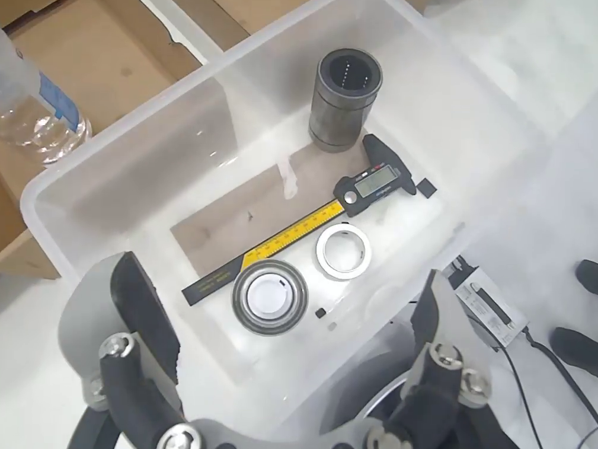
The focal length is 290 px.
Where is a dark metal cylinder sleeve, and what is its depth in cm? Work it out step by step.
Pixel: (349, 77)
Edges: (313, 95), (371, 105)
Span in pixels = √((371 − 313)² + (105 − 95)²) = 59 px
Real span ≈ 4.7 cm
Depth = focal length × real span / span in pixels = 290 × 4.7 / 59 = 23.1 cm
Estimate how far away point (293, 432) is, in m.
0.23
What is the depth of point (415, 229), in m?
0.27
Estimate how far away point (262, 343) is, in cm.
24.1
